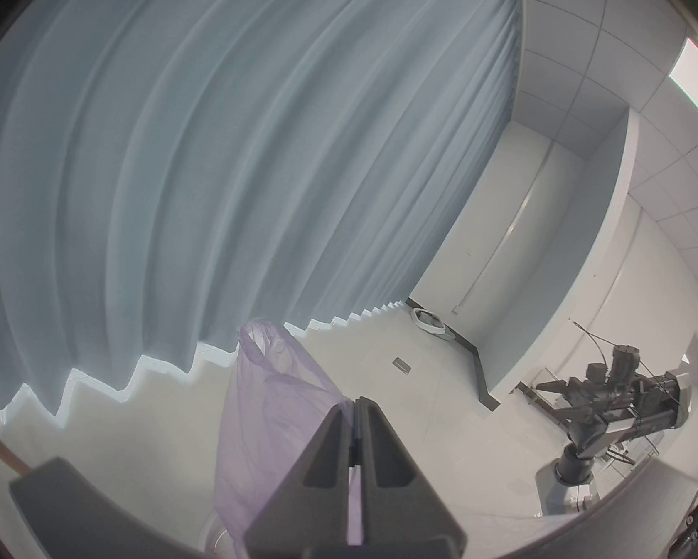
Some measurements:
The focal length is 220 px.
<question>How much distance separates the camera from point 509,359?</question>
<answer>132.1 centimeters</answer>
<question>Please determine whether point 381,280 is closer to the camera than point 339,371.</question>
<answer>no</answer>
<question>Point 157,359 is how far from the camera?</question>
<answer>47.1 centimeters</answer>
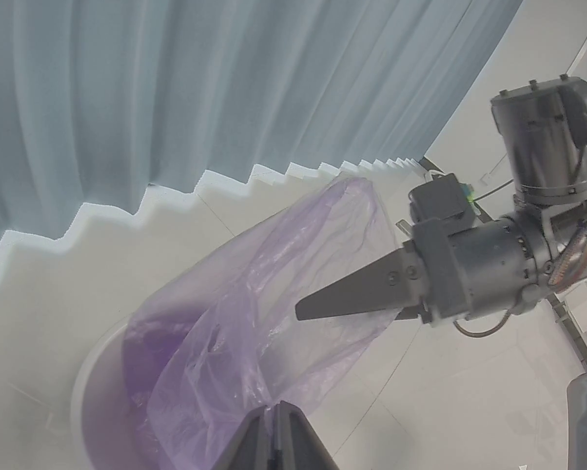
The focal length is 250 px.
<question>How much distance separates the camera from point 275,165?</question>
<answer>97.5 centimeters</answer>
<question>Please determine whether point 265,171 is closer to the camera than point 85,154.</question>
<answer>no</answer>
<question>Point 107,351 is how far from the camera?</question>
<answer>18.8 centimeters</answer>
